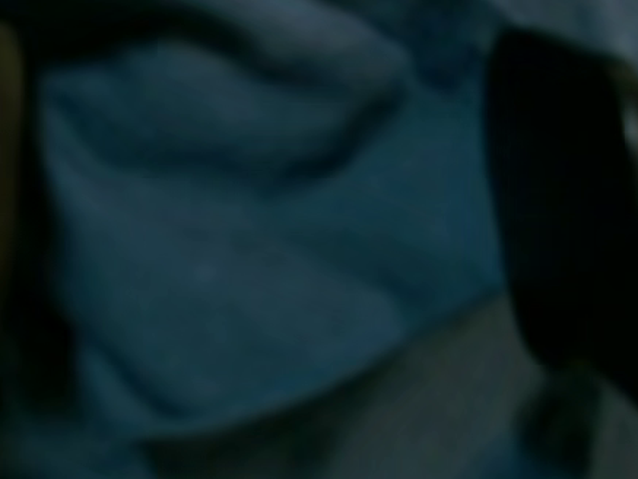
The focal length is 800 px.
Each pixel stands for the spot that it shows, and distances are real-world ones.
Q: Give an estimate of the distance between the spot at pixel x=2, y=156 and the spot at pixel x=0, y=475.
A: ~4.5 centimeters
Q: Say the depth of the spot at pixel x=340, y=230.
A: Close to 10.9 centimeters.
Q: Could you estimate how far the spot at pixel x=194, y=197 is from the camera?
A: The depth is 10.4 centimeters.
Q: What is the distance between the camera and the spot at pixel x=2, y=156?
A: Approximately 8.8 centimeters.
Q: Need depth of the spot at pixel x=412, y=288 from the camera.
A: Estimated at 11.0 centimeters.
Q: what is distance of the spot at pixel x=365, y=282 to the camera
A: Maybe 11.0 centimeters.
Q: What's the distance to the spot at pixel x=0, y=475 from the camera position?
A: Roughly 10.7 centimeters.
Q: distance camera the spot at pixel x=228, y=376
A: The depth is 10.5 centimeters.
